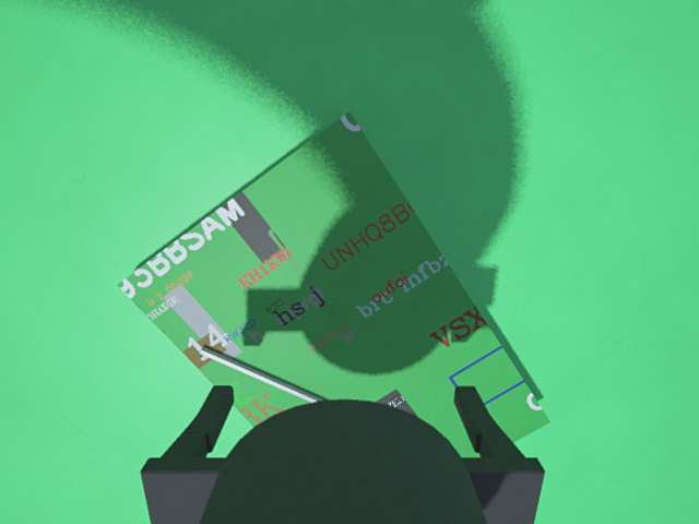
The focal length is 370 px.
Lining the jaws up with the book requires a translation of six millimetres left and thirty-two millimetres up.
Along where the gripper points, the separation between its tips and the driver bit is twenty-eight millimetres.
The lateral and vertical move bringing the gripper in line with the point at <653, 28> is one hundred forty-one millimetres right and one hundred fifty-four millimetres up.
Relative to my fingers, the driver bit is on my left.
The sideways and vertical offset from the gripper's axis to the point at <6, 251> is one hundred seventy-one millimetres left and fifty-two millimetres up.
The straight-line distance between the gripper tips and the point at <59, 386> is one hundred seventy millimetres.
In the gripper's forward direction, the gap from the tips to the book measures thirty-three millimetres.
